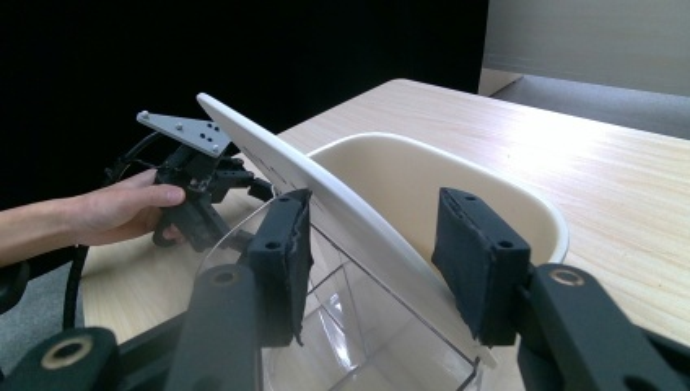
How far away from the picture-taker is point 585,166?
1.280ft

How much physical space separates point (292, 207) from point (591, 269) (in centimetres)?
29.5

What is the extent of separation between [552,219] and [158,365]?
15.5cm

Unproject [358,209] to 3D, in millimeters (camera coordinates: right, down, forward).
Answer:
(4, 4, 95)

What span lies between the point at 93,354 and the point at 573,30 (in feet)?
5.957

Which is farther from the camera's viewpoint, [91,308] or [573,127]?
[573,127]

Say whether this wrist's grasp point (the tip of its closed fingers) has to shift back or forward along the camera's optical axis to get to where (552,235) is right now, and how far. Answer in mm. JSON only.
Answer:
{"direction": "forward", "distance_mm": 40}

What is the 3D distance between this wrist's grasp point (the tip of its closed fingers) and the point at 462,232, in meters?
0.033

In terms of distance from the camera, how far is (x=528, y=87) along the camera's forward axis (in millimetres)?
1748

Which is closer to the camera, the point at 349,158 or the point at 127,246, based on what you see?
the point at 349,158

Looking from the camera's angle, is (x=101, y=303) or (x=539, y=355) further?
(x=101, y=303)

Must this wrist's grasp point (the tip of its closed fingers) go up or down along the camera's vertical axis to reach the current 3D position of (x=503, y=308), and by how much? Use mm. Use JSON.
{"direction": "down", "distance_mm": 18}

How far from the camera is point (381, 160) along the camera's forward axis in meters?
0.252

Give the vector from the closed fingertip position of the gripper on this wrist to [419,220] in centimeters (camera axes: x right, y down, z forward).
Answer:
(4.4, 1.2, 13.8)

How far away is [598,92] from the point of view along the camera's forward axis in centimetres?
155.2

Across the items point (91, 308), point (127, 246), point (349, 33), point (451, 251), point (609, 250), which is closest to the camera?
point (451, 251)

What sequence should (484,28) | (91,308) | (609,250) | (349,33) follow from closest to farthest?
(609,250), (91,308), (349,33), (484,28)

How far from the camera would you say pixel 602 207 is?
337mm

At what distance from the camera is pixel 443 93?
2.021ft

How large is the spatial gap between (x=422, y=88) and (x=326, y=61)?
2.055 ft

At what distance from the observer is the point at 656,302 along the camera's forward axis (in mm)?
255

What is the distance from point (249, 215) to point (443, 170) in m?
0.279

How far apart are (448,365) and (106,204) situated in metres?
0.324

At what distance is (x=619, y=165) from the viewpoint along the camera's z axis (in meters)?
0.383

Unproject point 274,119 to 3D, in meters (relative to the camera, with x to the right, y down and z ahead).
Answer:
(-0.234, -0.251, 1.180)

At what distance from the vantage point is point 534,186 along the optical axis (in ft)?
1.245

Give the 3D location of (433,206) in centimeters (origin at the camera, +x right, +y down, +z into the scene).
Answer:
(5.8, 0.7, 23.0)
